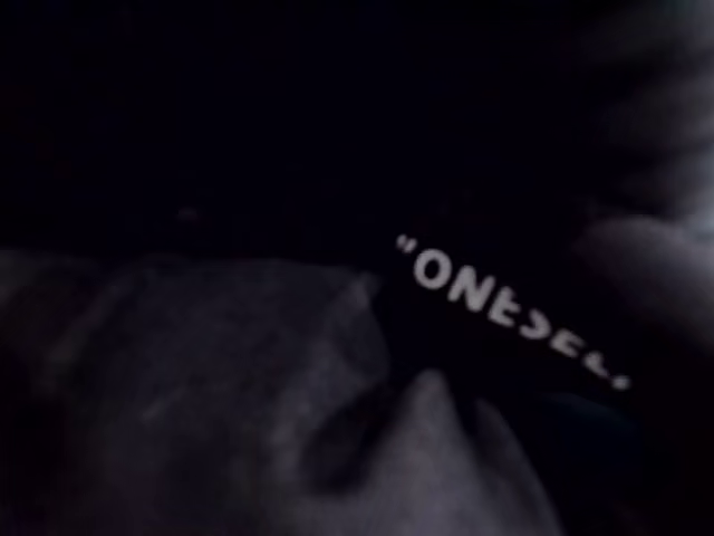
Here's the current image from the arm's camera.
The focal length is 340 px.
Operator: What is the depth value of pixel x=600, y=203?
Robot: 5.9 cm
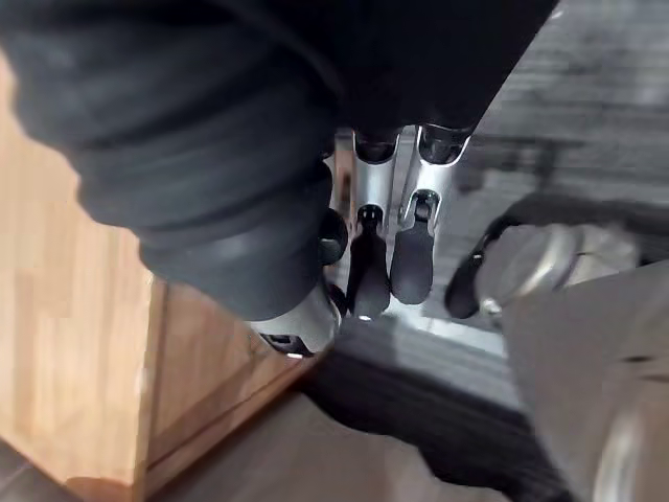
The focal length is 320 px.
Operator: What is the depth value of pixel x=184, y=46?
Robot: 4.8 cm
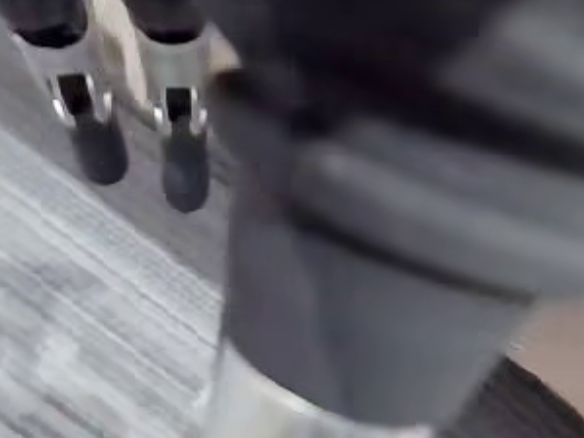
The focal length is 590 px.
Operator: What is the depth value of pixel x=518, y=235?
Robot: 5.8 cm
